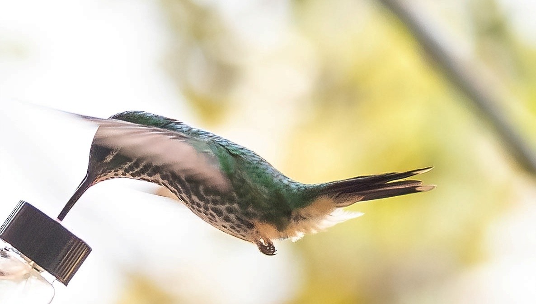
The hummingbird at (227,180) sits 0.242 m from the camera.
